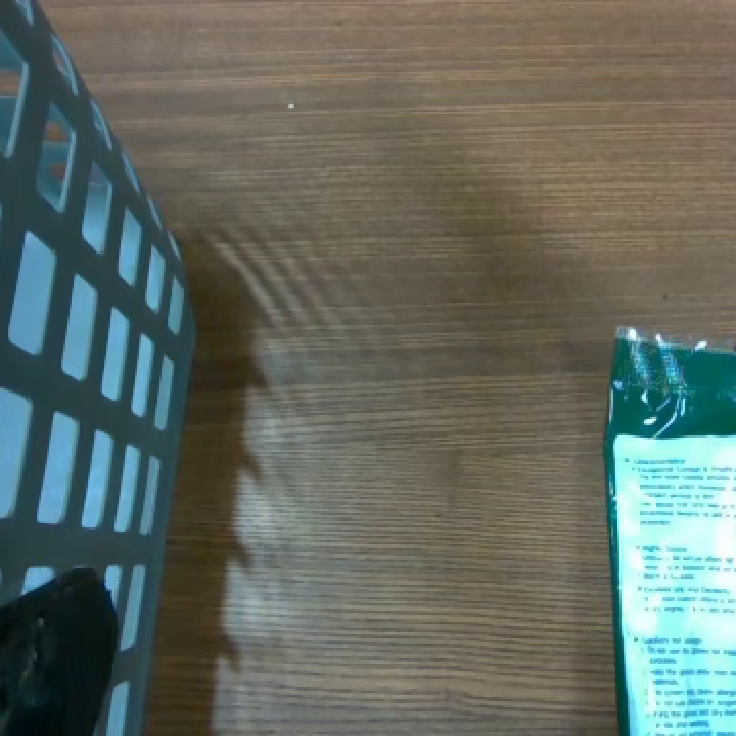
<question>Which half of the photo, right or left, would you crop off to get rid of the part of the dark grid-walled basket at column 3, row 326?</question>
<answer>Left</answer>
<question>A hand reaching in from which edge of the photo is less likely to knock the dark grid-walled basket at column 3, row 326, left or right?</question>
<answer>Right</answer>
